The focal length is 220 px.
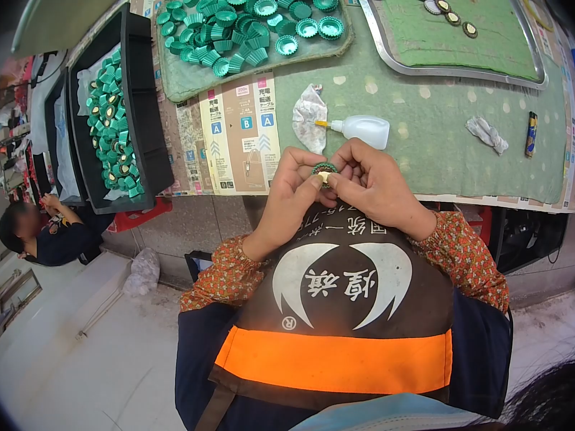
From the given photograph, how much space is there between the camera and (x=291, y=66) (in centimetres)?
27.1

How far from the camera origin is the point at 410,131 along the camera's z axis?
26.7 cm

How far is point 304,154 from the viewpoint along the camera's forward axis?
0.899 feet

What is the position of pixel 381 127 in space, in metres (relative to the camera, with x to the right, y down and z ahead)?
(0.123, -0.115, 0.255)

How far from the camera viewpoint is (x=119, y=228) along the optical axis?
1087 mm

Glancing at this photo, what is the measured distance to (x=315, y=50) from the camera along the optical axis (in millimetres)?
245

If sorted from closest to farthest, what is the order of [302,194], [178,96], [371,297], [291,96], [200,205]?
[371,297]
[302,194]
[291,96]
[178,96]
[200,205]

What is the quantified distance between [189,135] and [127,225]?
3.703 feet

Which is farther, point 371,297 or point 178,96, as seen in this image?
point 178,96

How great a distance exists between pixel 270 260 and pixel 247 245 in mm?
51

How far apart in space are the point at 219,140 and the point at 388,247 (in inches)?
12.29

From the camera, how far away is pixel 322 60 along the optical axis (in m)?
0.256

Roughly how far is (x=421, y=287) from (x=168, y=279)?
215.6cm

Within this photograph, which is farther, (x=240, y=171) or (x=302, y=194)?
(x=240, y=171)

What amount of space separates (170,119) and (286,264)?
14.04 inches

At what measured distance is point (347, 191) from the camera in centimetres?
23.9

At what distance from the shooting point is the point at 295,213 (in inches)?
10.20

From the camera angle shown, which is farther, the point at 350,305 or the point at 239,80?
the point at 239,80

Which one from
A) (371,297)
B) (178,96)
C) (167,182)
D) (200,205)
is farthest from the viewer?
(200,205)

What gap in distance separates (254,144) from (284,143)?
0.051 m

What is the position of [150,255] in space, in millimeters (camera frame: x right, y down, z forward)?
(-1286, 370, 1771)

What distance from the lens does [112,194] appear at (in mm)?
467

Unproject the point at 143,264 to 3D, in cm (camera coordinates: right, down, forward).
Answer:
(-130.8, 44.7, 167.5)
